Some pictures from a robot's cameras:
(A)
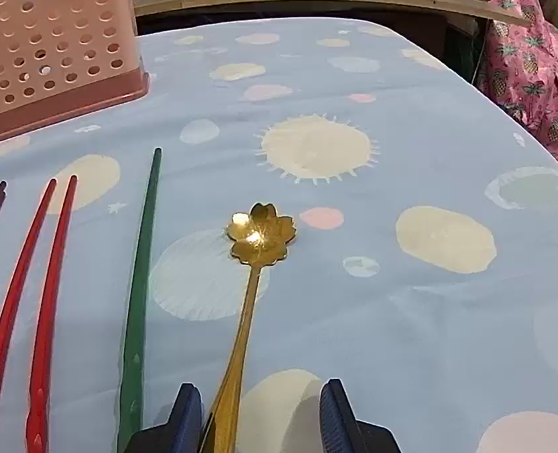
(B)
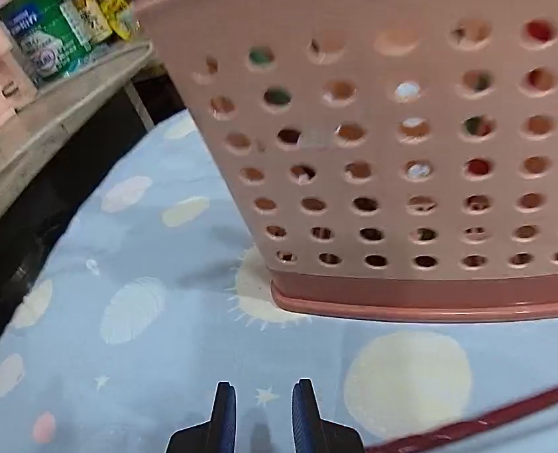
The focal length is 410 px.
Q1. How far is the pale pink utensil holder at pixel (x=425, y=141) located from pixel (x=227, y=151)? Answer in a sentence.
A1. Measured point to point, the pale pink utensil holder at pixel (x=425, y=141) and pixel (x=227, y=151) are 6.5 cm apart.

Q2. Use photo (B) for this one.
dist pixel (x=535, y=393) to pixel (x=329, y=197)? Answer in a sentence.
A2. The distance of pixel (x=535, y=393) from pixel (x=329, y=197) is about 10.7 cm.

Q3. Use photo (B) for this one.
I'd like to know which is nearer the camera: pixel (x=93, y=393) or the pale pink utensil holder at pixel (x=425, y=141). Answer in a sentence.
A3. For pixel (x=93, y=393) versus the pale pink utensil holder at pixel (x=425, y=141), closer to the camera is the pale pink utensil holder at pixel (x=425, y=141).

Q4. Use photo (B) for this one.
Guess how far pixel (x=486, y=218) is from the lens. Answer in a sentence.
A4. The camera is separated from pixel (x=486, y=218) by 12.5 cm.

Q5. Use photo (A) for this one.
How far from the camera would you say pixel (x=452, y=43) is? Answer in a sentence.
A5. By my estimate, pixel (x=452, y=43) is 75.3 cm from the camera.

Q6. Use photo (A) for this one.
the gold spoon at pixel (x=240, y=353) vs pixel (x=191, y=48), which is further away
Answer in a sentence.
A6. Of the gold spoon at pixel (x=240, y=353) and pixel (x=191, y=48), the more distant from the viewpoint is pixel (x=191, y=48).

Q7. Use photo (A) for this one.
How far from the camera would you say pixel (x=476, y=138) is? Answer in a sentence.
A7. The image puts pixel (x=476, y=138) at a depth of 24.4 cm.

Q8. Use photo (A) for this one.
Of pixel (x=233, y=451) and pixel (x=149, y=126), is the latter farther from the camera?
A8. Yes.

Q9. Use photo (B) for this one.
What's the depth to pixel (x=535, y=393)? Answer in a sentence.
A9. Along the camera's viewing axis, pixel (x=535, y=393) is 12.3 cm out.

